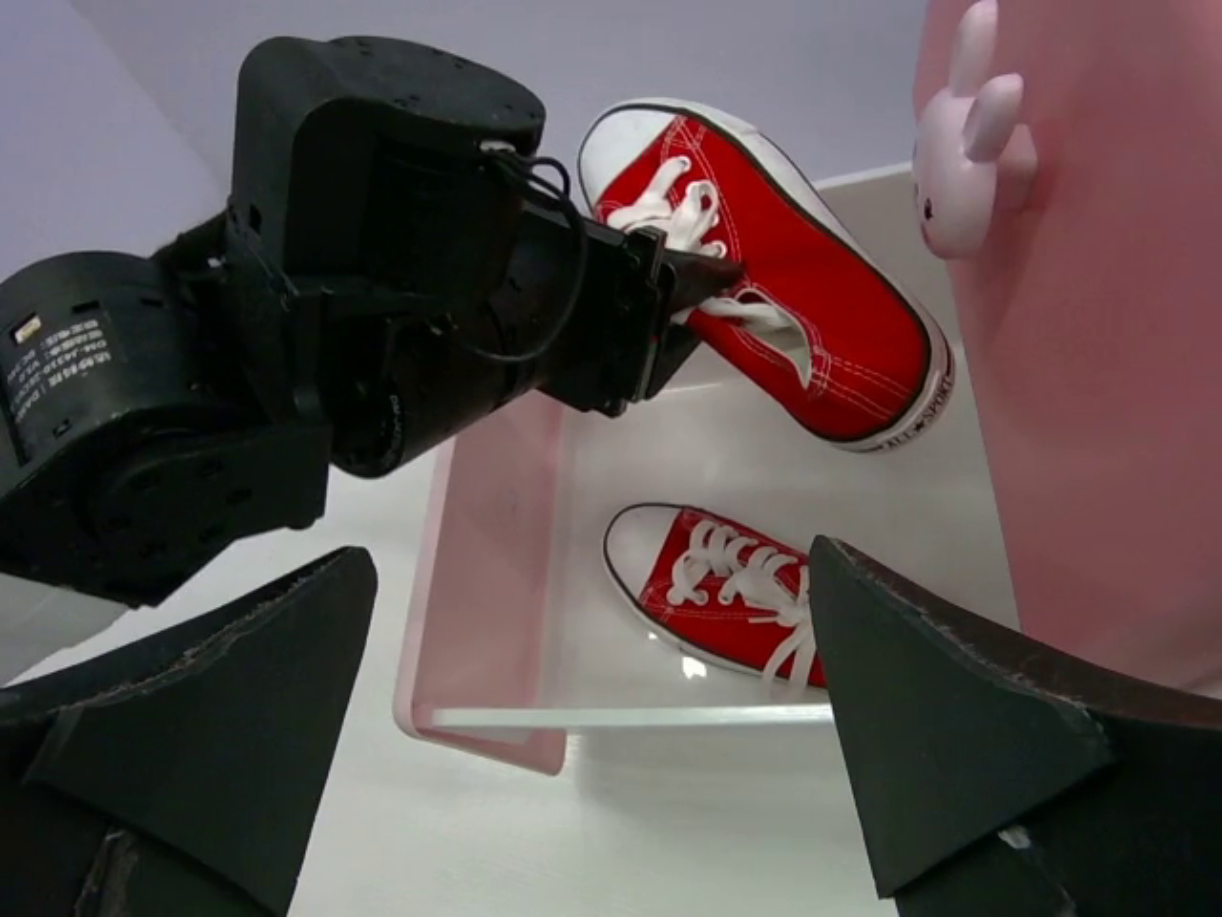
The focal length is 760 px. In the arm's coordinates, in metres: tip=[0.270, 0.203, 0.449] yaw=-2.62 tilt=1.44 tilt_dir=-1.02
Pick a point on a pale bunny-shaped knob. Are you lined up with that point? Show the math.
Pale bunny-shaped knob: at (965, 134)
Where the gripper would land, going straight down: (743, 824)
Offset right in the image ≈ 0.105 m
Offset up in the image ≈ 0.129 m
Image right, in the arm's axes = (cos(yaw), sin(yaw)) = (cos(-2.62), sin(-2.62)) = (-0.867, -0.498)
Image up, in the arm's axes = (-sin(yaw), cos(yaw)) = (0.498, -0.867)
Move = offset right · image right + offset up · image up = 0.105 · (-0.867, -0.498) + 0.129 · (0.498, -0.867) = (-0.027, -0.164) m
Goal = tip + move = (0.270, 0.203) + (-0.027, -0.164) = (0.243, 0.039) m
Distance to move = √((-0.027)² + (-0.164)²) = 0.166 m
Lined up (within 0.02 m)? 0.166 ≥ 0.02, so no
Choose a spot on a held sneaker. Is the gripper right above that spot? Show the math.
Held sneaker: at (802, 287)
Where the gripper would land, going straight down: (743, 824)
Offset right in the image ≈ 0.063 m
Offset up in the image ≈ 0.161 m
Image right, in the arm's axes = (cos(yaw), sin(yaw)) = (cos(-2.62), sin(-2.62)) = (-0.867, -0.498)
Image up, in the arm's axes = (-sin(yaw), cos(yaw)) = (0.498, -0.867)
Move = offset right · image right + offset up · image up = 0.063 · (-0.867, -0.498) + 0.161 · (0.498, -0.867) = (0.026, -0.171) m
Goal = tip + move = (0.270, 0.203) + (0.026, -0.171) = (0.296, 0.032) m
Distance to move = √(0.026² + (-0.171)²) = 0.173 m
Lined up (within 0.02 m)? 0.173 ≥ 0.02, so no
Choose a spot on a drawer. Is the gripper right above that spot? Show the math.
Drawer: at (487, 574)
Where the gripper would land, going straight down: (743, 824)
Offset right in the image ≈ -0.124 m
Offset up in the image ≈ 0.117 m
Image right, in the arm's axes = (cos(yaw), sin(yaw)) = (cos(-2.62), sin(-2.62)) = (-0.867, -0.498)
Image up, in the arm's axes = (-sin(yaw), cos(yaw)) = (0.498, -0.867)
Move = offset right · image right + offset up · image up = -0.124 · (-0.867, -0.498) + 0.117 · (0.498, -0.867) = (0.166, -0.040) m
Goal = tip + move = (0.270, 0.203) + (0.166, -0.040) = (0.436, 0.163) m
Distance to move = √(0.166² + (-0.040)²) = 0.171 m
Lined up (within 0.02 m)? 0.171 ≥ 0.02, so no
